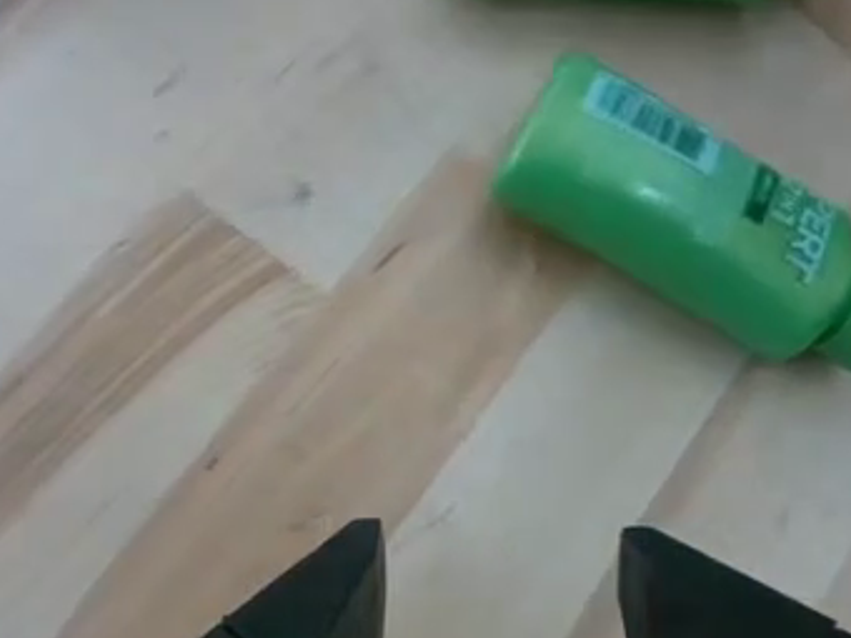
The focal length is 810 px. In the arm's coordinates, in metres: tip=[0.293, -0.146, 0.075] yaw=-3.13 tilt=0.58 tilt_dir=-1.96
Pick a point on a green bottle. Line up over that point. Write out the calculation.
Green bottle: at (619, 173)
Where the gripper would land: (401, 558)
Offset right in the picture ~ 0.040 m
Offset up in the picture ~ 0.078 m
Picture right, in the arm's axes = (cos(yaw), sin(yaw)) = (cos(-3.13), sin(-3.13)) = (-1.000, -0.012)
Picture up, in the arm's axes = (-sin(yaw), cos(yaw)) = (0.012, -1.000)
Move = offset right * picture right + offset up * picture up = 0.040 * (-1.000, -0.012) + 0.078 * (0.012, -1.000) = (-0.039, -0.078) m
Target = tip + move = (0.293, -0.146) + (-0.039, -0.078) = (0.254, -0.224) m
Distance to move = sqrt((-0.039)**2 + (-0.078)**2) = 0.087 m
Lined up before the move (within 0.02 m)? 0.087 >= 0.02, so no
